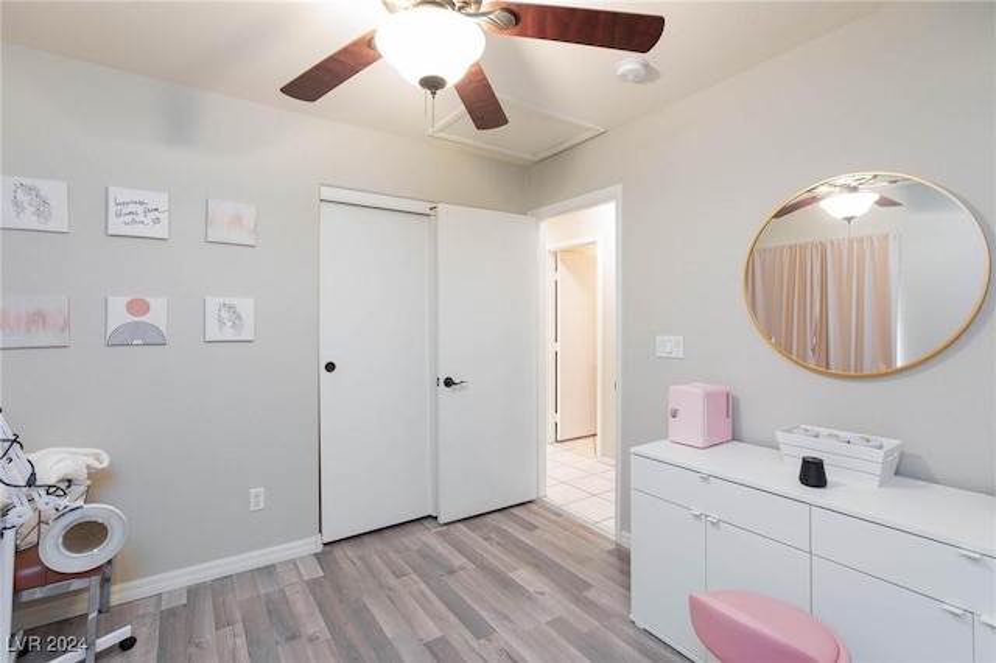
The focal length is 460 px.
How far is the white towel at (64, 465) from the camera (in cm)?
188.1
